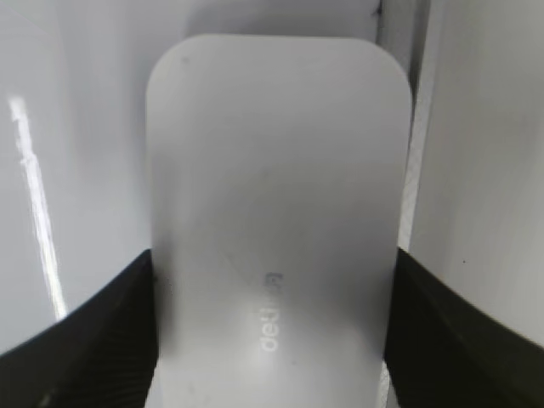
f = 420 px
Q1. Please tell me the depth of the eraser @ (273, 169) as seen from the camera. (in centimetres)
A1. 10 centimetres

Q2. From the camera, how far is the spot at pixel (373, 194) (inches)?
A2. 4 inches

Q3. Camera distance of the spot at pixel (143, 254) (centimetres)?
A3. 11 centimetres

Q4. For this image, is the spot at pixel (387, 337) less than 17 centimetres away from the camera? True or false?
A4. true

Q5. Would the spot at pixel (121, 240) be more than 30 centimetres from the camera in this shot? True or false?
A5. false

